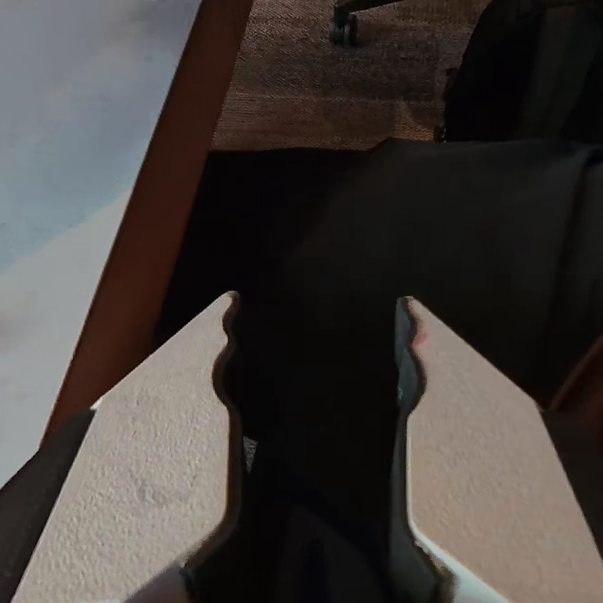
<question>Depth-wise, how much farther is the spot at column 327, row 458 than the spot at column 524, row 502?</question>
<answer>0.10 metres.</answer>
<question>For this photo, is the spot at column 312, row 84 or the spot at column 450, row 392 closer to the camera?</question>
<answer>The spot at column 450, row 392.</answer>
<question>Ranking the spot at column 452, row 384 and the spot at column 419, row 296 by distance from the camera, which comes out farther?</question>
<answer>The spot at column 419, row 296.</answer>
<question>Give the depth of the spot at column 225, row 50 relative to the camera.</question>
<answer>0.19 metres.</answer>
